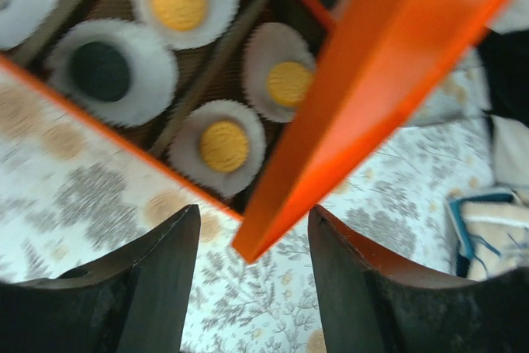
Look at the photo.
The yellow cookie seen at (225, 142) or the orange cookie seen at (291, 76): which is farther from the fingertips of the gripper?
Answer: the orange cookie
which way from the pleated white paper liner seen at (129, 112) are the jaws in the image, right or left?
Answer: right
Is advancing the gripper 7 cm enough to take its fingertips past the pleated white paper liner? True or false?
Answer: false
